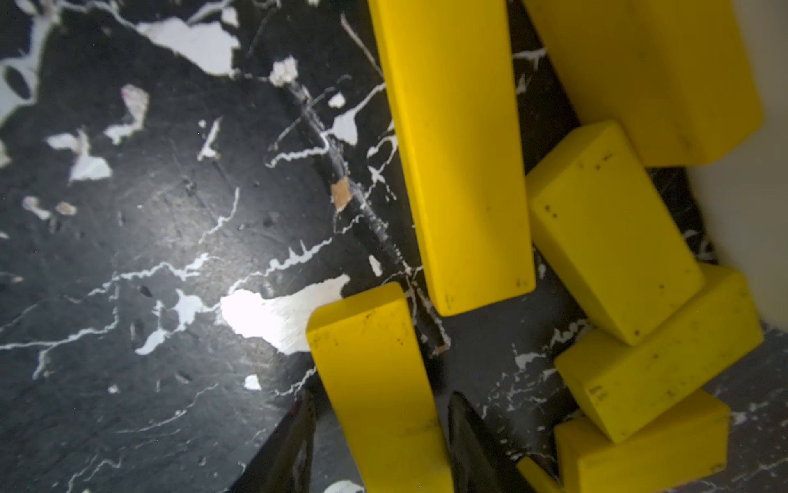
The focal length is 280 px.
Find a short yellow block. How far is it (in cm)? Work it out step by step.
Location: (359, 331)
Edges: (335, 412), (429, 385)
Span in pixels = sqrt((429 - 335)**2 + (412 - 385)**2) = 98 px
Physical span ~ 2.8 cm
Distance = focal length * physical span / span in pixels = 280 * 2.8 / 98 = 8.0 cm
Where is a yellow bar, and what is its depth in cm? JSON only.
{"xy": [444, 48], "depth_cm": 6.1}
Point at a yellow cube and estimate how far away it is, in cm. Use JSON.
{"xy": [649, 60], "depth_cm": 5.9}
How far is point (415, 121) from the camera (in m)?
0.064
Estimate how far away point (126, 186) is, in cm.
7.4
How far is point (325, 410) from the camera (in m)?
0.096
